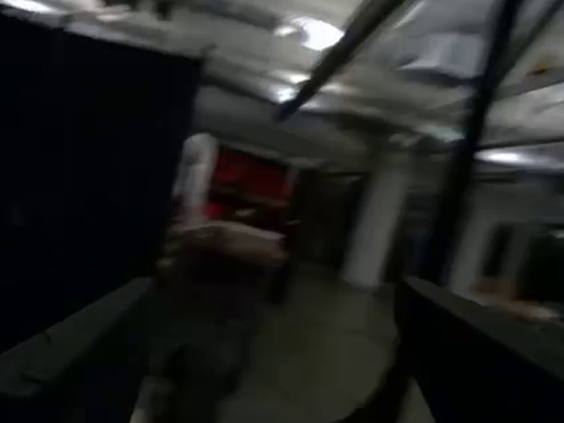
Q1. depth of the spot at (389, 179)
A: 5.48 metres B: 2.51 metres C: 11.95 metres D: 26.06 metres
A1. A: 5.48 metres

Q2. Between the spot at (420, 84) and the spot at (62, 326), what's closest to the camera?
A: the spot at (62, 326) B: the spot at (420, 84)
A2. A: the spot at (62, 326)

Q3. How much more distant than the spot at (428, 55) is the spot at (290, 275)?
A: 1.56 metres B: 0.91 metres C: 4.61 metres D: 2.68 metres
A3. B: 0.91 metres

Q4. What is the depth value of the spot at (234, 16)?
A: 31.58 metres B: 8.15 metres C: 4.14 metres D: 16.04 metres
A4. C: 4.14 metres

